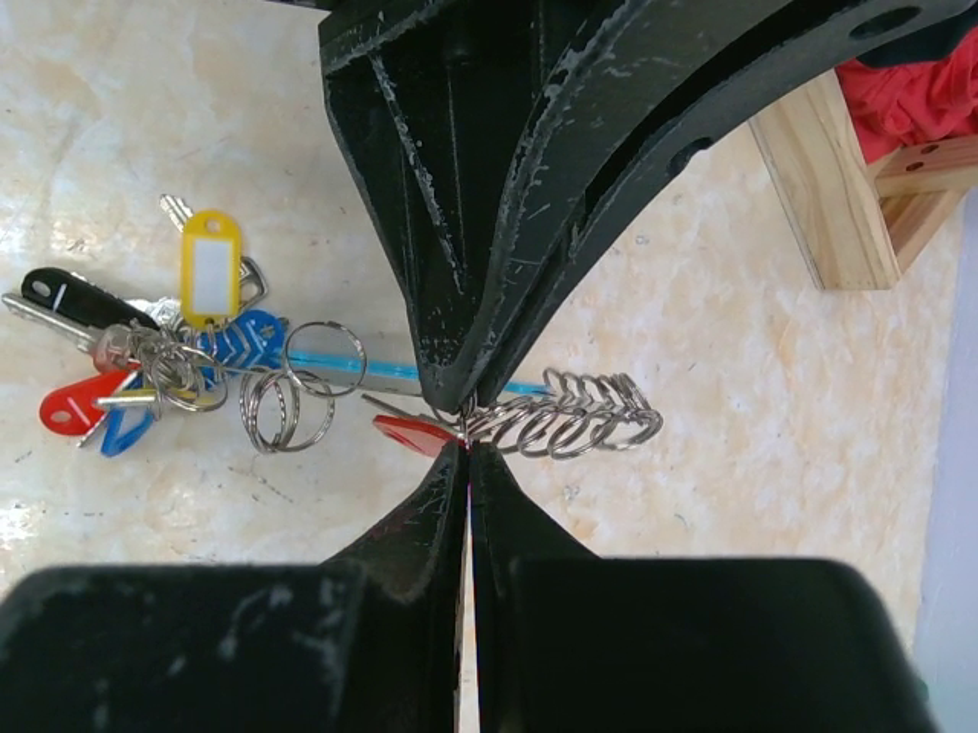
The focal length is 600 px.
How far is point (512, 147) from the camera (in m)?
0.099
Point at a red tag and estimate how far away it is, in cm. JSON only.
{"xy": [69, 413], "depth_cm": 21.9}
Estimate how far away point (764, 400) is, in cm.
42.7
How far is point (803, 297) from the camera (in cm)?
43.5
